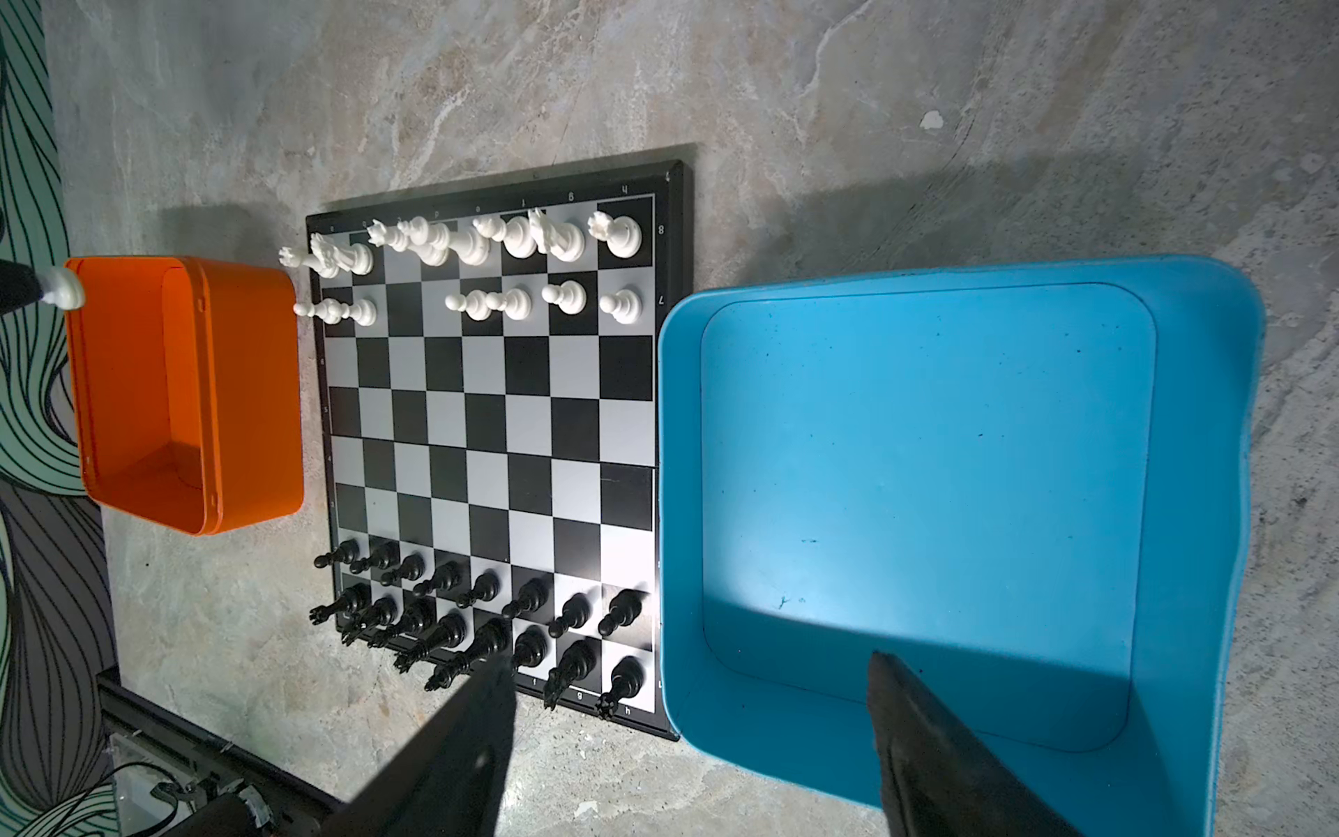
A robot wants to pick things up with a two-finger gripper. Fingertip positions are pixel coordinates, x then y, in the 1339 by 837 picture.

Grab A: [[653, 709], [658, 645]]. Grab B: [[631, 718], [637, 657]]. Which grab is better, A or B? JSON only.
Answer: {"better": "B", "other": "misses"}

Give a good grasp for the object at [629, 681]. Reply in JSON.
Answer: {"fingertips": [[622, 714], [623, 651]]}

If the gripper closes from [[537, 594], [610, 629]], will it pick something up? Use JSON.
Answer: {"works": false, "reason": "blocked"}

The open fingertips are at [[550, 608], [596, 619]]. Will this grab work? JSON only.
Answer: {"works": true}

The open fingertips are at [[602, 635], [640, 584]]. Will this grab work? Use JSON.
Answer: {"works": true}

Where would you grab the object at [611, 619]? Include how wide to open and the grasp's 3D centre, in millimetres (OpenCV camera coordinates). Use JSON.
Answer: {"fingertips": [[604, 592], [643, 633]], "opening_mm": 29, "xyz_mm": [-35, 100, 253]}

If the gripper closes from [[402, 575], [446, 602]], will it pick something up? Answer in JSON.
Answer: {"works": false, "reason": "slips"}

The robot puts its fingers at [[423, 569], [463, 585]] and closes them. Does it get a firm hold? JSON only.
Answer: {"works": true}

